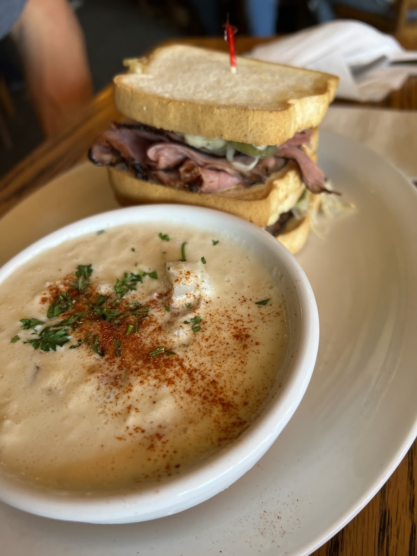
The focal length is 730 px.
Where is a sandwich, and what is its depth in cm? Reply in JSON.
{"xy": [219, 138], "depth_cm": 38.4}
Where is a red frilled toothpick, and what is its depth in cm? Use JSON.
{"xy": [230, 42], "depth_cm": 40.5}
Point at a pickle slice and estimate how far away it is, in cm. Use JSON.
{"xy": [254, 149], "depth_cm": 38.9}
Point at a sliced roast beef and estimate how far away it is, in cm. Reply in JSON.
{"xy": [195, 161], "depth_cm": 39.4}
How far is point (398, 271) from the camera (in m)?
0.376
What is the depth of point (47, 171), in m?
0.486
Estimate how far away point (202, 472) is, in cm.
27.2
